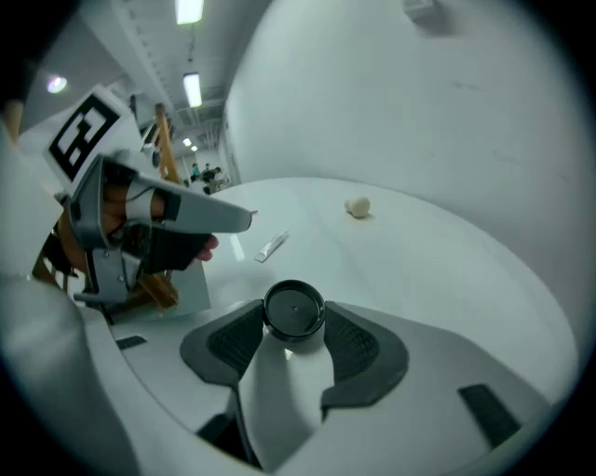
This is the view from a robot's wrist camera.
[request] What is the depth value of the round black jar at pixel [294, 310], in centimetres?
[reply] 10.0 cm
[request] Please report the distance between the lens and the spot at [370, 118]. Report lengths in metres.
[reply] 0.352 m
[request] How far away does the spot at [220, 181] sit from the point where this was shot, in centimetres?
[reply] 391.8 cm
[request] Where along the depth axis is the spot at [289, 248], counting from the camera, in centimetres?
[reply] 20.9 cm
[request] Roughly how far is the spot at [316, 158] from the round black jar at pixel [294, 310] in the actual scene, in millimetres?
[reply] 719 mm
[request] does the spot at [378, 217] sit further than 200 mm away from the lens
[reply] Yep
